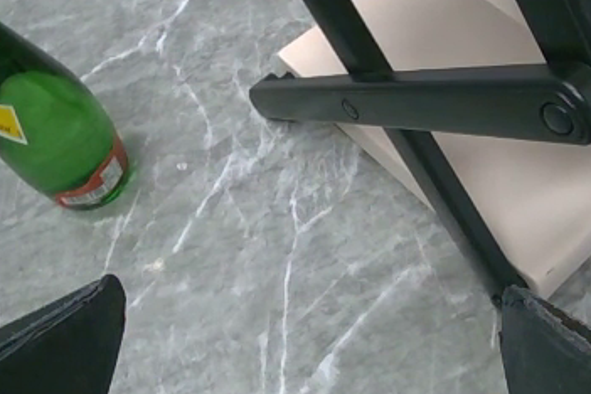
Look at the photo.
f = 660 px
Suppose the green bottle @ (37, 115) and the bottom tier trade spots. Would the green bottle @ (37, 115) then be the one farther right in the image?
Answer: yes
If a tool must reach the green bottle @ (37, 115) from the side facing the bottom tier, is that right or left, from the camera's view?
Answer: right
